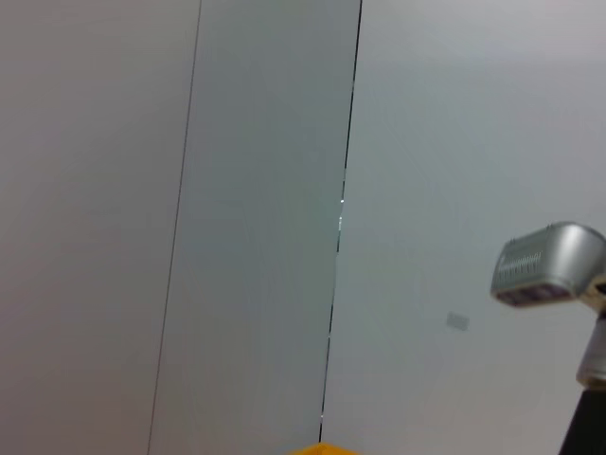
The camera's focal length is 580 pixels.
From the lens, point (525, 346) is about 825 mm away.
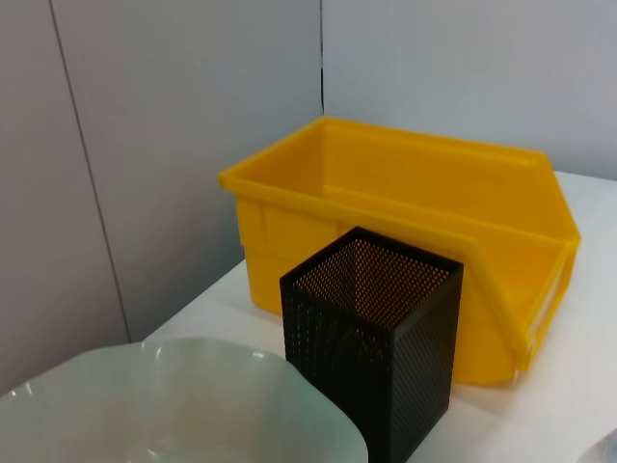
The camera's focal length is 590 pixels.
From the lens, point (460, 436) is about 352 mm away.
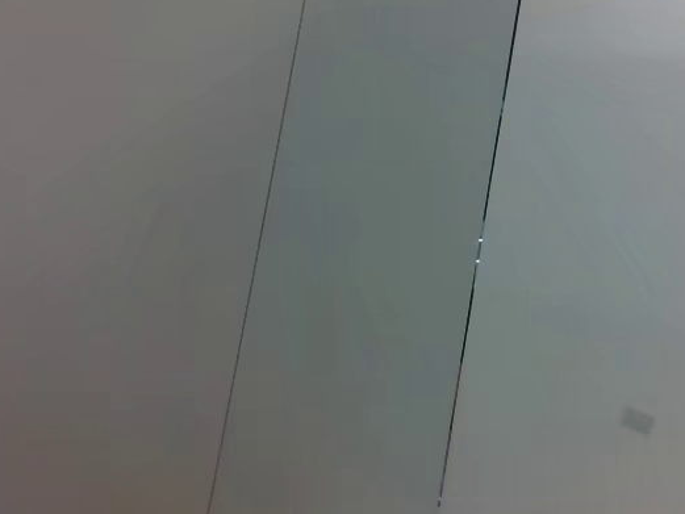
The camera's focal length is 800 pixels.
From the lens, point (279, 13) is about 605 mm away.
